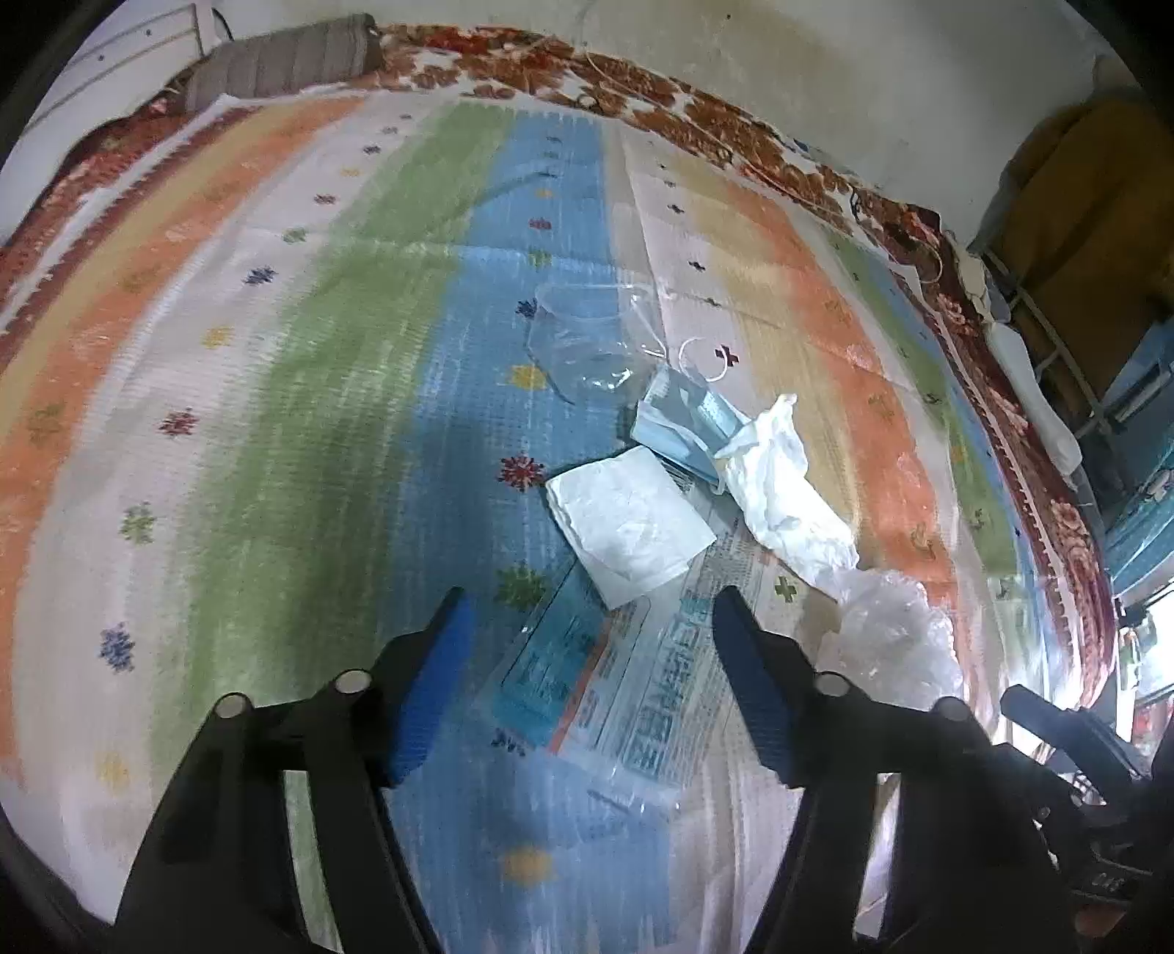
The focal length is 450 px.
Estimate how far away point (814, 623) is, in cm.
22.5
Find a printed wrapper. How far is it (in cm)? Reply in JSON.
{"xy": [632, 698], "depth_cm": 16.3}
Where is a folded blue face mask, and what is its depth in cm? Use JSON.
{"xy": [687, 426], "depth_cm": 22.6}
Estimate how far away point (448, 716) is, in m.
0.150
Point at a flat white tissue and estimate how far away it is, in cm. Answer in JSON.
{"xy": [632, 522], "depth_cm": 20.1}
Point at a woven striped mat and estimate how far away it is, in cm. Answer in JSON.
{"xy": [294, 368], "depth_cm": 19.6}
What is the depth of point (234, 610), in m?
0.135
